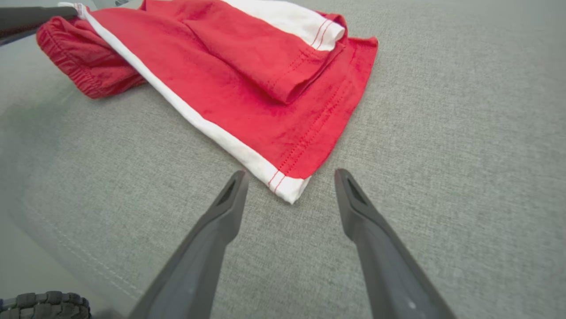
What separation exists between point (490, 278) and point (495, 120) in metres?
0.102

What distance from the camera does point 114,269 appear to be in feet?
0.400

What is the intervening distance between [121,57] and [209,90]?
0.100 m

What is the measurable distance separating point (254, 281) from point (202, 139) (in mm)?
101

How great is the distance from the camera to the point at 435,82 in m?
0.164

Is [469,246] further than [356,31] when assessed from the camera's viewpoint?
No

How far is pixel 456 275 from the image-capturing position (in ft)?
0.319

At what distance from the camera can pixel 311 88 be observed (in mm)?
153

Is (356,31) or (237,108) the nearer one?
(237,108)

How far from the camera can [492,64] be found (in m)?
0.171

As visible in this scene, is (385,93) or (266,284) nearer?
(266,284)

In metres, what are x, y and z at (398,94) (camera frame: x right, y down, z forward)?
(0.086, -0.047, 0.160)

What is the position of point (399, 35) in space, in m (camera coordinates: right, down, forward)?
(0.115, -0.120, 0.210)

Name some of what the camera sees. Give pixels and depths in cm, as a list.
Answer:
- garment [247, 75]: 15.4 cm

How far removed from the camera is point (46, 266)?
130mm

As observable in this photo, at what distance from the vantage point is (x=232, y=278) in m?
0.111

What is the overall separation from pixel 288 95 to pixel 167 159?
0.096 metres

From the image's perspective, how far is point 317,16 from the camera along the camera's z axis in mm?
160
